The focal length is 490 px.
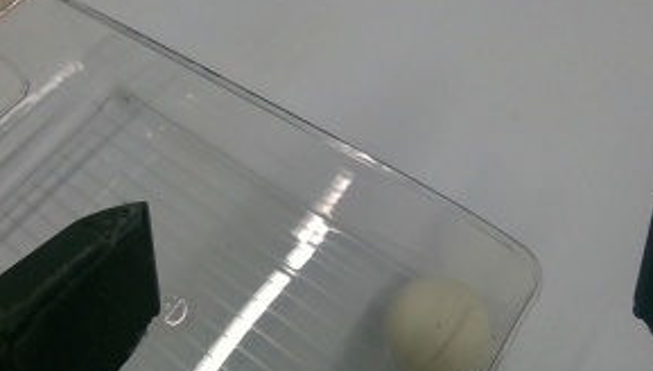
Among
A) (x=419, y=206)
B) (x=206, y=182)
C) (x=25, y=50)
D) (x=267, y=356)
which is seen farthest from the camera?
(x=25, y=50)

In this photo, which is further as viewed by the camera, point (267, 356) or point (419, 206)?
point (419, 206)

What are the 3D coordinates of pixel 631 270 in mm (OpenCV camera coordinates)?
(141, 39, 219)

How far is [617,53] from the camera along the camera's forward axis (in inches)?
10.85

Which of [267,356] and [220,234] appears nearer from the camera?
[267,356]

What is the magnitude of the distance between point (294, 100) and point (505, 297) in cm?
15.9

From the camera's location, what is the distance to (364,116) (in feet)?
0.915

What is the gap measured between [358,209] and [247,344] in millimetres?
84

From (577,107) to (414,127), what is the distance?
0.090 meters

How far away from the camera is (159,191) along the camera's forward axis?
0.886 feet

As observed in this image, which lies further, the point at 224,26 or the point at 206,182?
the point at 224,26

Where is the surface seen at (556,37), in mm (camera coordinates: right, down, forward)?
(139, -89, 287)

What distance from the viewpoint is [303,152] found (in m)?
0.273

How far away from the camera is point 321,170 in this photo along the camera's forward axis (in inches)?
10.47

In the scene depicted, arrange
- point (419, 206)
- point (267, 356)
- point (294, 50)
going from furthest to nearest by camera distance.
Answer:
point (294, 50), point (419, 206), point (267, 356)

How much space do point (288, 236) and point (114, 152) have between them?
118 millimetres

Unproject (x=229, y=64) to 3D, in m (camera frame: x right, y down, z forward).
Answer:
(-0.060, -0.076, 0.310)

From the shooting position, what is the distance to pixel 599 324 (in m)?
0.210

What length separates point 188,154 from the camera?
28.0 centimetres

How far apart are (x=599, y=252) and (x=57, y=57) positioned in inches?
13.59

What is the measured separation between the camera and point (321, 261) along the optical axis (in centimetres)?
23.9

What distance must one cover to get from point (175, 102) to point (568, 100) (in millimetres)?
229

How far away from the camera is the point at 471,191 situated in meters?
0.249
